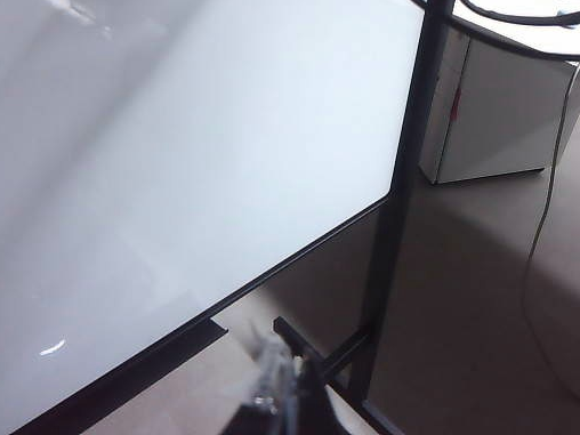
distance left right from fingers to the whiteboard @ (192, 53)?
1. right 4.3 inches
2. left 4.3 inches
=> 2.
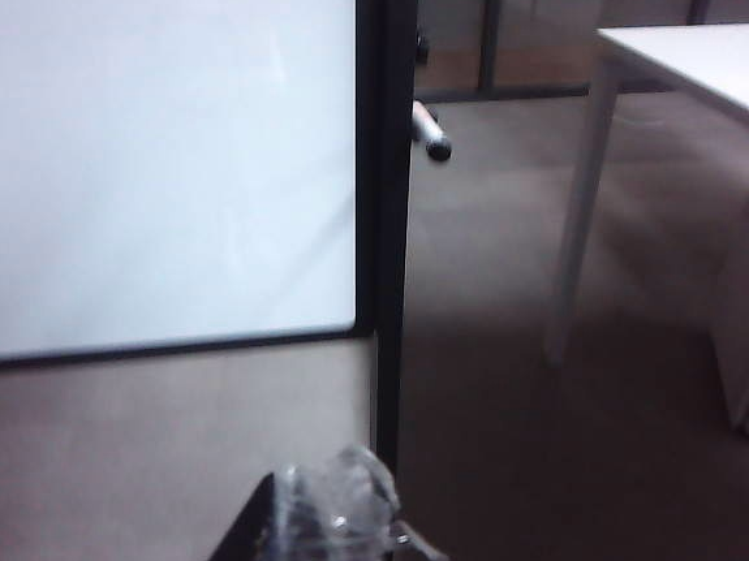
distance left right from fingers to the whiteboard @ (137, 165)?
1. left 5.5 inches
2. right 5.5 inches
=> 1.
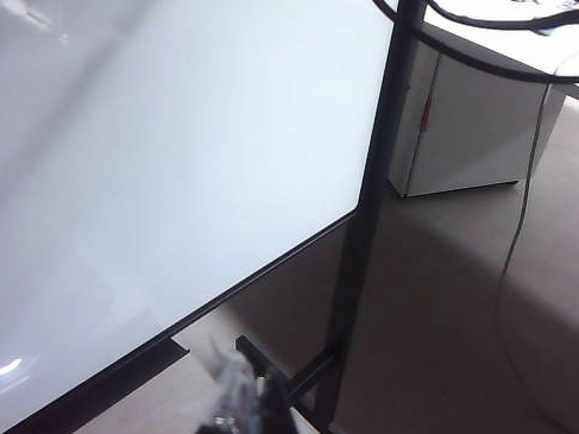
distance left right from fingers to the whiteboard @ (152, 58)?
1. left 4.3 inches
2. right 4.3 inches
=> 1.
